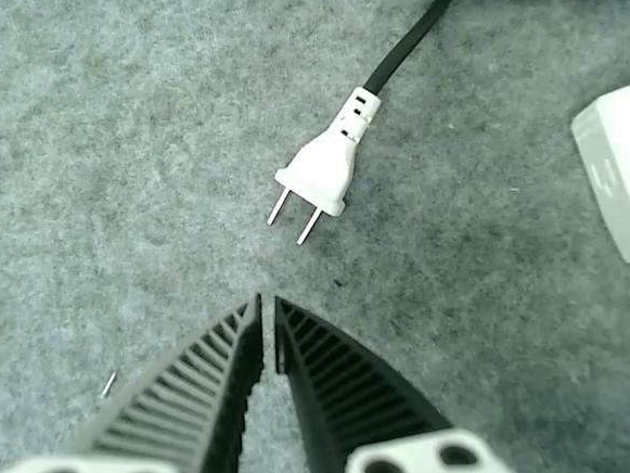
straight-line distance the spot at (193, 367) to the spot at (629, 179) (m):
0.114
straight-line distance the spot at (235, 103) to the spot at (352, 197) (m):
0.048
straight-line distance the spot at (377, 268) to the spot at (502, 278) (m):
0.034
which farther the spot at (235, 103) or the spot at (193, 367):
spot at (235, 103)
depth at the spot at (377, 268) (m):
0.143
the spot at (355, 212) camera depth (m):
0.145
